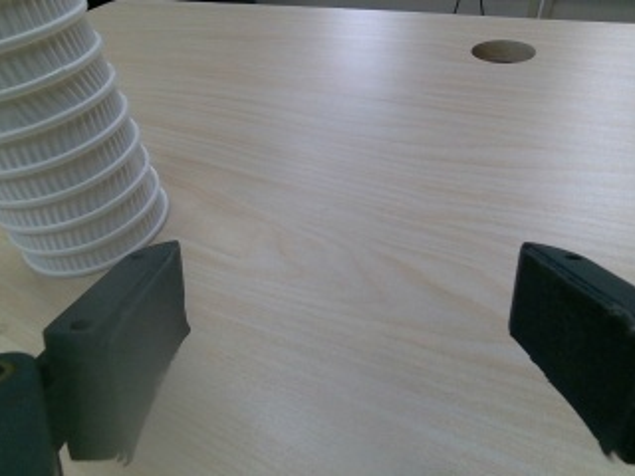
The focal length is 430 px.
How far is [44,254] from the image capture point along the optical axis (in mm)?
197

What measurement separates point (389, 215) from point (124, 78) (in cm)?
29.6

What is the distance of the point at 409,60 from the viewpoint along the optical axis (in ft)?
1.153

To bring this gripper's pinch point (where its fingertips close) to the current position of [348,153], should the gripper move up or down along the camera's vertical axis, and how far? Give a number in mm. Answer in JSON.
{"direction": "up", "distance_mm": 60}

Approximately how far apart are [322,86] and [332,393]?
0.817 feet

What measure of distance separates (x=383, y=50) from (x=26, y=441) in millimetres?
384

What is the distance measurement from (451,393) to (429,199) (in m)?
0.106

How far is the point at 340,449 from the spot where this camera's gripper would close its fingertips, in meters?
0.066

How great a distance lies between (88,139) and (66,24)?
0.144 feet

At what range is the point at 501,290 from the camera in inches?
7.04

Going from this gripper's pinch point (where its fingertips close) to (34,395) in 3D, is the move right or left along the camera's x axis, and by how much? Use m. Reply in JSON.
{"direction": "left", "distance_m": 0.043}

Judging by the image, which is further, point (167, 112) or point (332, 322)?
point (167, 112)

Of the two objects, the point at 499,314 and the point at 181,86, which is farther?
the point at 181,86

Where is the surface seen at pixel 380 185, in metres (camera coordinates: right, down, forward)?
(0.034, -0.029, 0.236)

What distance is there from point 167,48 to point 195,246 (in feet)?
0.986

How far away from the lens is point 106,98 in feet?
0.603

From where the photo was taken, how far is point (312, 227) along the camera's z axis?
0.217m

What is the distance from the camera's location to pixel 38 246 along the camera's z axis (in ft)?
0.640

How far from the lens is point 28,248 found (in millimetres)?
197

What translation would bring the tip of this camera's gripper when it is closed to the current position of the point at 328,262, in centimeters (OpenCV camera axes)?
(-0.2, 0.3, 8.6)

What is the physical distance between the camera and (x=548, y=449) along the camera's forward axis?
0.135 m

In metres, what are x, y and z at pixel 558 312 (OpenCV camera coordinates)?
(0.046, 0.014, 0.082)

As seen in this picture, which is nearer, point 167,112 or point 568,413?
point 568,413

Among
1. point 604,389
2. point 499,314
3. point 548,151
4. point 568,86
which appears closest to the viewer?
point 604,389

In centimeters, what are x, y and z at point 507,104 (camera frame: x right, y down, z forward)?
(12.5, -8.9, 28.7)

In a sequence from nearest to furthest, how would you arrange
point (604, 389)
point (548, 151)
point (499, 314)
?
point (604, 389) → point (499, 314) → point (548, 151)

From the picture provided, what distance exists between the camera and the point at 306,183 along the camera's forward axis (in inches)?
9.59
